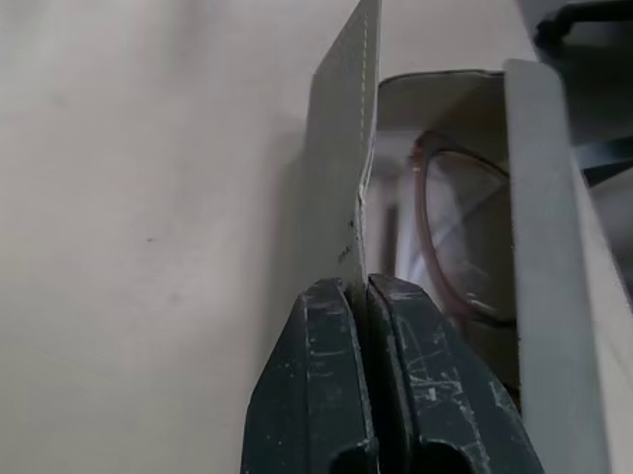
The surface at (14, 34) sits 22.3 centimeters from the camera.
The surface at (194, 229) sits 18.0 centimeters from the camera.
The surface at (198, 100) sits 20.2 centimeters from the camera.
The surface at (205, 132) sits 19.6 centimeters from the camera.
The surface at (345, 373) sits 6.9 centimeters from the camera.
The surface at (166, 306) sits 16.9 centimeters from the camera.
